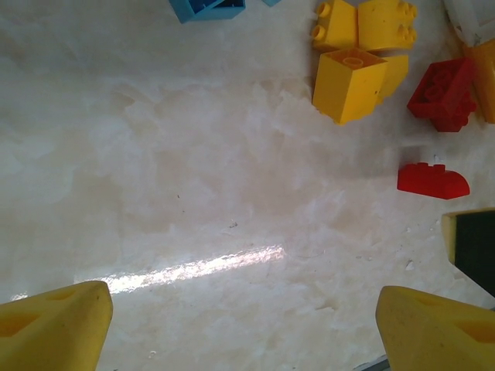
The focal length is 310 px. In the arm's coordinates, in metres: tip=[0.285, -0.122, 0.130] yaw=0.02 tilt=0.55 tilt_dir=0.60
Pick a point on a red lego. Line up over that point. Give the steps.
Red lego: pixel (420, 178)
Going straight down, the gripper lands at: (161, 214)
Error right in the picture ≈ 0.222 m
Error up in the picture ≈ 0.016 m
Picture right, in the arm's axes = (cos(yaw), sin(yaw)) = (cos(0.02), sin(0.02)) = (1.000, 0.020)
Picture up, in the arm's axes = (-sin(yaw), cos(yaw)) = (-0.020, 1.000)
Move = error right · picture right + error up · picture up = 0.222 · (1.000, 0.020) + 0.016 · (-0.020, 1.000) = (0.222, 0.020) m
New position = tip + move = (0.285, -0.122) + (0.222, 0.020) = (0.507, -0.102) m
Length of the move = √(0.222² + 0.020²) = 0.223 m
Lined up before moving (within 0.02 m)? 0.223 ≥ 0.02, so no
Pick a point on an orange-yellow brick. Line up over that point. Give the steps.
Orange-yellow brick: pixel (351, 73)
Going straight down, the gripper lands at: (161, 214)
Error right in the picture ≈ 0.109 m
Error up in the picture ≈ 0.090 m
Picture right, in the arm's axes = (cos(yaw), sin(yaw)) = (cos(0.02), sin(0.02)) = (1.000, 0.020)
Picture up, in the arm's axes = (-sin(yaw), cos(yaw)) = (-0.020, 1.000)
Move = error right · picture right + error up · picture up = 0.109 · (1.000, 0.020) + 0.090 · (-0.020, 1.000) = (0.107, 0.092) m
New position = tip + move = (0.285, -0.122) + (0.107, 0.092) = (0.392, -0.030) m
Length of the move = √(0.107² + 0.092²) = 0.141 m
Lined up before moving (within 0.02 m)? 0.141 ≥ 0.02, so no
